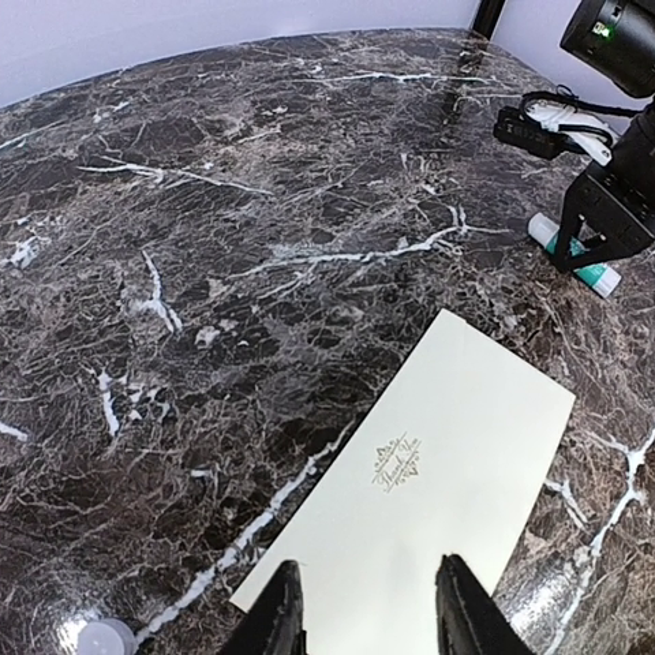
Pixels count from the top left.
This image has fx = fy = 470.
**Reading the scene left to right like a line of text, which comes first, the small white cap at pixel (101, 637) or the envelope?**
the small white cap

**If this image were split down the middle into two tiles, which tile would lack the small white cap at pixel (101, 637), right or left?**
right

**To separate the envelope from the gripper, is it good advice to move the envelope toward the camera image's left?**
no

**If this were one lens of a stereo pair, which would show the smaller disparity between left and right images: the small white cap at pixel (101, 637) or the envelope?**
the envelope

